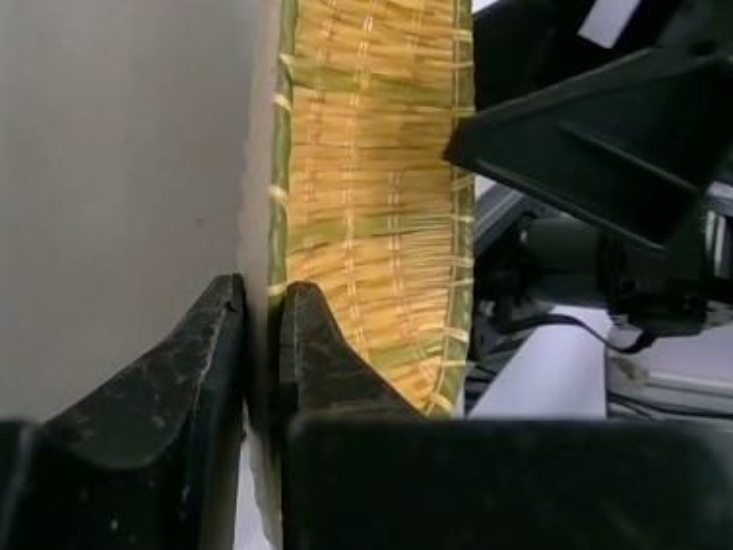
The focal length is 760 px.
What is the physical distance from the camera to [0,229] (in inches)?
7.60

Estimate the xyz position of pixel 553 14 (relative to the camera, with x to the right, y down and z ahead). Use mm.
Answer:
(72, -101, 294)

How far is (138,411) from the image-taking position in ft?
0.269

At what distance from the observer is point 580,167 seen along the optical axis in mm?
236

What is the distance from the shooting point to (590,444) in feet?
0.116

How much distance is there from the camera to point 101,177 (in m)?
0.221

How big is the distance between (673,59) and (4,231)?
19.2 centimetres

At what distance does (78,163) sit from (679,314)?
370mm

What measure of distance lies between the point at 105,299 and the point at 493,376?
1.203ft

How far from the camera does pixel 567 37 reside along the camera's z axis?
0.303 meters

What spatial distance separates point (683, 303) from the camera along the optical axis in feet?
1.510

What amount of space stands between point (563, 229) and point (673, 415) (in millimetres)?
383

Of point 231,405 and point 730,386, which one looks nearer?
point 231,405

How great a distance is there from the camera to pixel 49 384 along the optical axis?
212 mm

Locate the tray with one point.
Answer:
(369,68)

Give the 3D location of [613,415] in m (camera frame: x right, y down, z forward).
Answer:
(0.263, 0.149, 0.856)

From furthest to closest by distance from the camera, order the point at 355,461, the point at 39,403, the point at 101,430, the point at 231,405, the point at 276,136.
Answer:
the point at 39,403, the point at 276,136, the point at 231,405, the point at 101,430, the point at 355,461

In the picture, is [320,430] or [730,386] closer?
[320,430]
